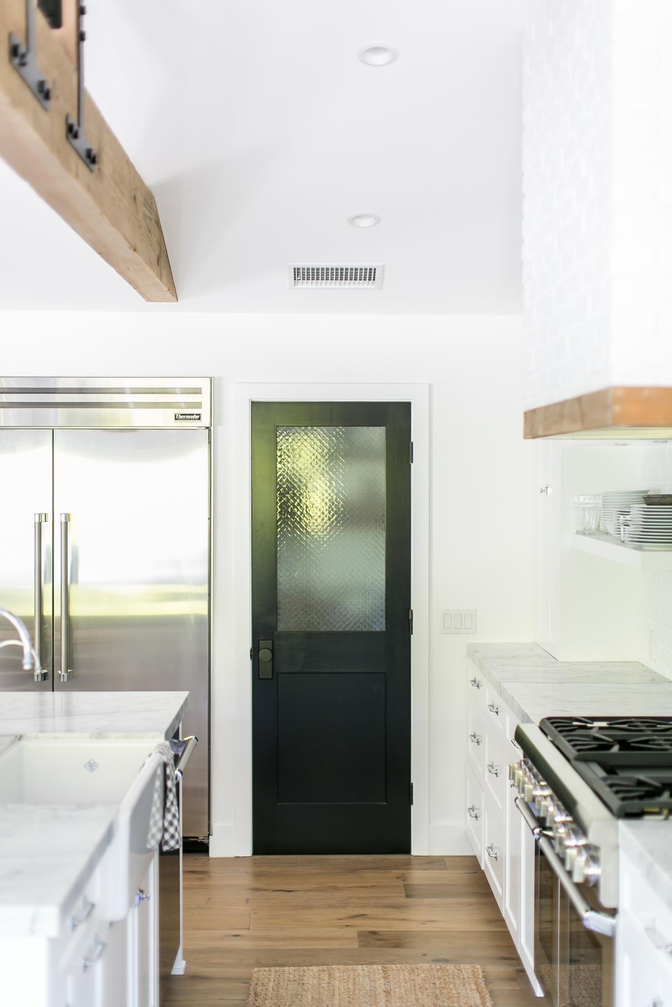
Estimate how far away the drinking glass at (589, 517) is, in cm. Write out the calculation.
Edge pixels: (587, 495), (587, 535)
Real span: about 15.9 cm
Apparent span = 535 - 495 = 40 px
Focal length: about 780 px
Depth = focal length * real span / apparent span = 780 * 15.9 / 40 = 310.1 cm
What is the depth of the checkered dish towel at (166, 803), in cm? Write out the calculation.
Edge pixels: (164, 742), (164, 852)
Real span: about 31.2 cm
Apparent span = 852 - 742 = 110 px
Depth = focal length * real span / apparent span = 780 * 31.2 / 110 = 221.2 cm
